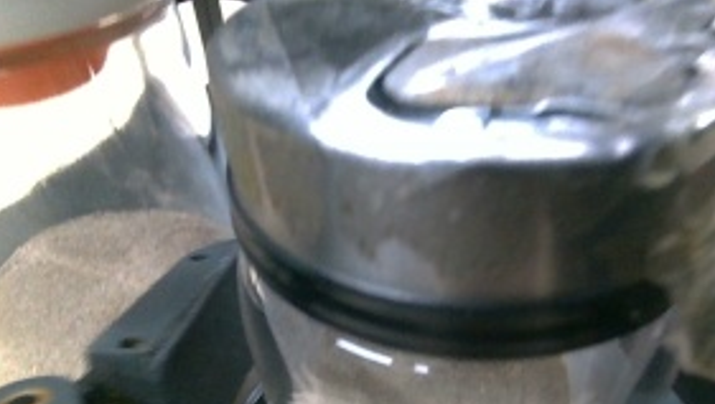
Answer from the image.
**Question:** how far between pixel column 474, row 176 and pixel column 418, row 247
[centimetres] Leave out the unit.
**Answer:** 0.9

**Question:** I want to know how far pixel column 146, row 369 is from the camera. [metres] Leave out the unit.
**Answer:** 0.068

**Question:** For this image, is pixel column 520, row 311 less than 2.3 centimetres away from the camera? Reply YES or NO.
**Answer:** NO

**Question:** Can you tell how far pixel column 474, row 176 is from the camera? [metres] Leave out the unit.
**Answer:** 0.054

